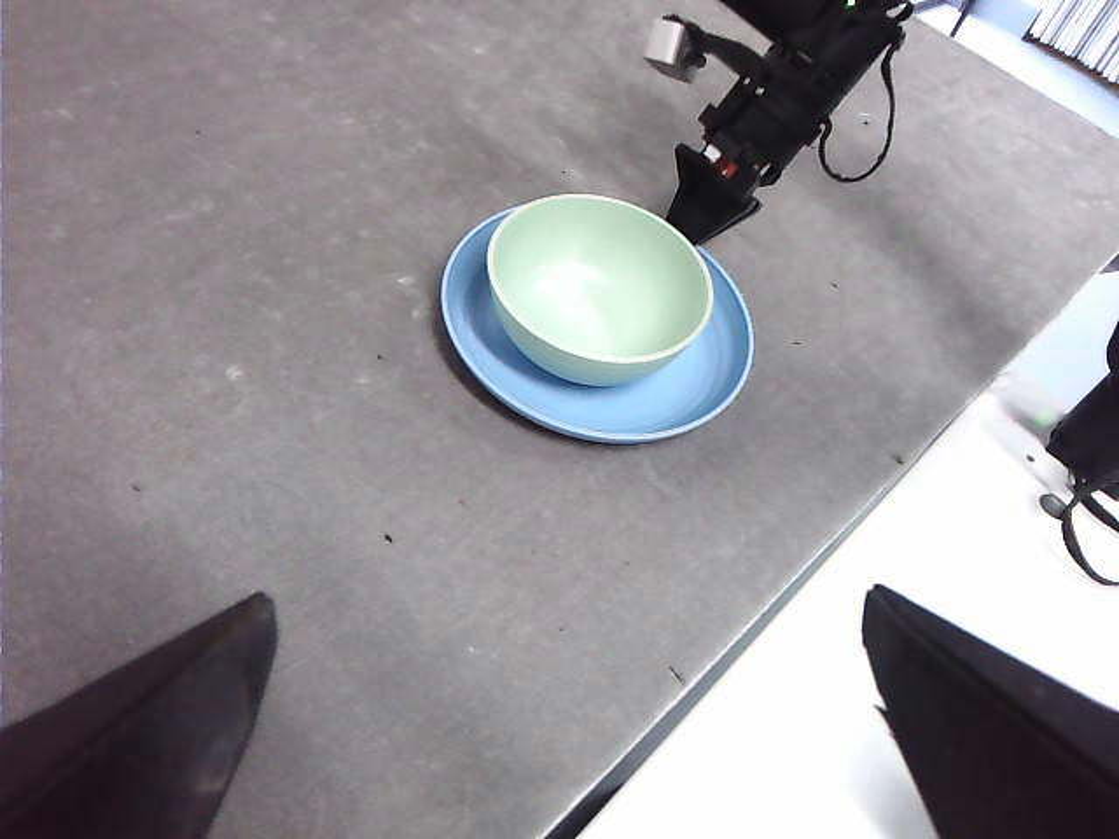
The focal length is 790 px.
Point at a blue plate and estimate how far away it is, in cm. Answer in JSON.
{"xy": [674, 401], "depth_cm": 48.8}
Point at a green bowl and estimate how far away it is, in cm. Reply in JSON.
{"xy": [600, 287], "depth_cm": 54.1}
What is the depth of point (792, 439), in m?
0.499
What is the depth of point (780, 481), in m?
0.476
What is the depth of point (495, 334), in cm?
49.1
